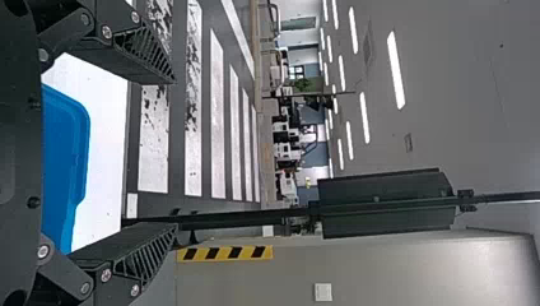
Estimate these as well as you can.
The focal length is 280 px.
Judging by eye, point (422, 105) is 11 ft from the camera.
The distance separating point (395, 49) and point (182, 176) is roughly 12 ft.
Point (279, 66) is at a depth of 25 ft.
Relative to the camera, point (395, 49) sits at a depth of 14 ft.
The direct distance between point (422, 105) and point (400, 204) works out to 8 ft.
distance from point (279, 66) to point (409, 130) is roughly 15 ft
The distance between the lens and point (409, 130) is 13 ft.
